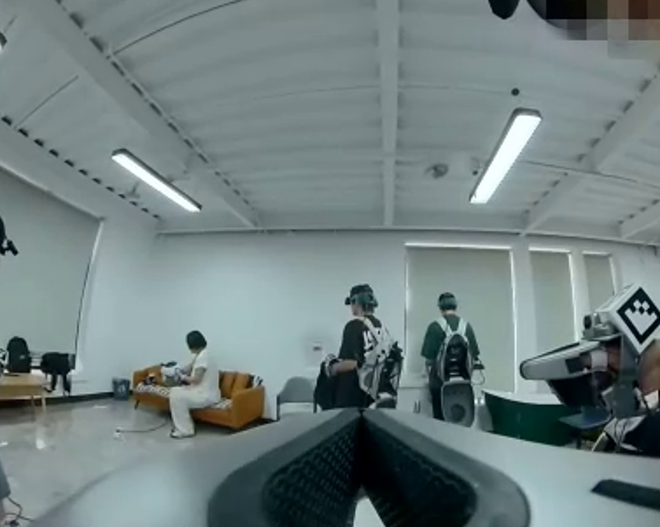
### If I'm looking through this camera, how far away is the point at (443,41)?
126 cm

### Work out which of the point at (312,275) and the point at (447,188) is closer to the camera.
The point at (447,188)

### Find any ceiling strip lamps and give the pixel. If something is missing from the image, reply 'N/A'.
(506,154)

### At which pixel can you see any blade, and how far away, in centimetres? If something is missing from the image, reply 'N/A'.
N/A

